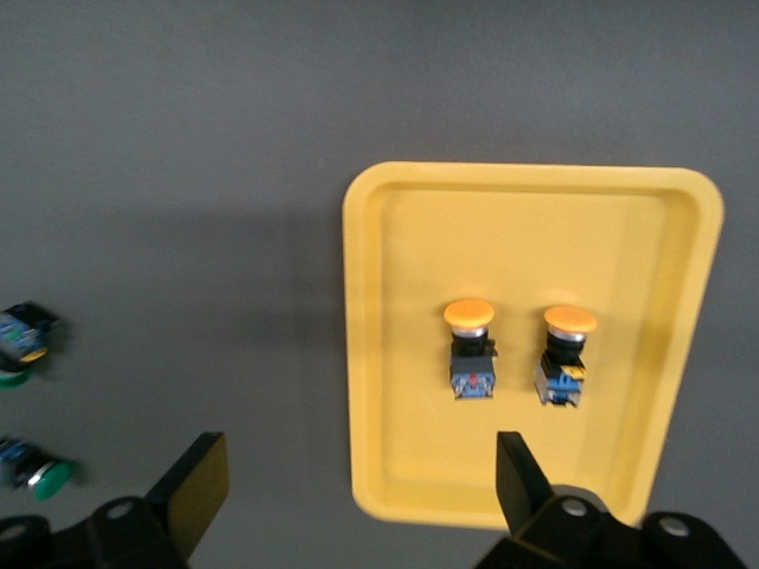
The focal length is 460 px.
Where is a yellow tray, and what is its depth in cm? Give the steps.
Pixel: (612, 242)
Endpoints: (348, 342), (687, 350)
Size in the image = sqrt((687 - 348)^2 + (350 - 342)^2) = 339 px
Actual size: about 26.6 cm
Depth = focal length * actual size / size in the image = 460 * 26.6 / 339 = 36.1 cm
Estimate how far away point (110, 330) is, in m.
0.43
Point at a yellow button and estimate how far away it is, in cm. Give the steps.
Pixel: (470, 313)
Endpoints: (444, 314), (493, 314)
Size in the image = 493 - 444 = 49 px
Actual size: about 3.9 cm
Depth = focal length * actual size / size in the image = 460 * 3.9 / 49 = 36.6 cm
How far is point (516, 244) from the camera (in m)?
0.36
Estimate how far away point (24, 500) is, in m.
0.52
